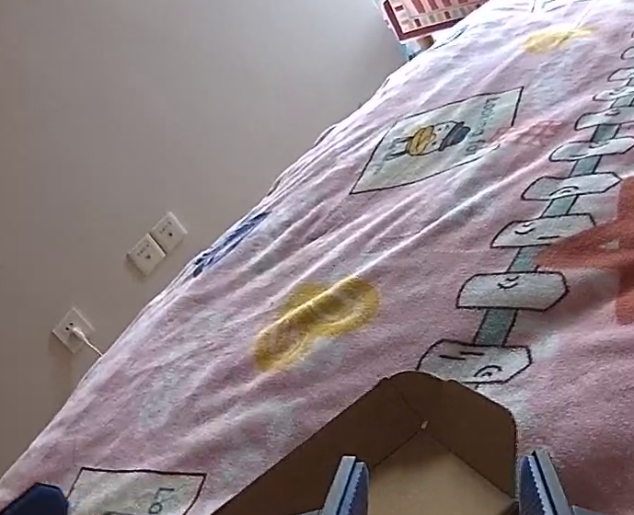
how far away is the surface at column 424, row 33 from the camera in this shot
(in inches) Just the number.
86.2
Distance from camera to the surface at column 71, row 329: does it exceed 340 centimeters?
no
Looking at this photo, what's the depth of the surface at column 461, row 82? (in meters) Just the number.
0.763
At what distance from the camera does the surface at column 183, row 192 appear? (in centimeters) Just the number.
162.6
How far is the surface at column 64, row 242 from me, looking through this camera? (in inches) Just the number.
56.1
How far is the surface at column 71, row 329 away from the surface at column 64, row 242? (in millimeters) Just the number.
230
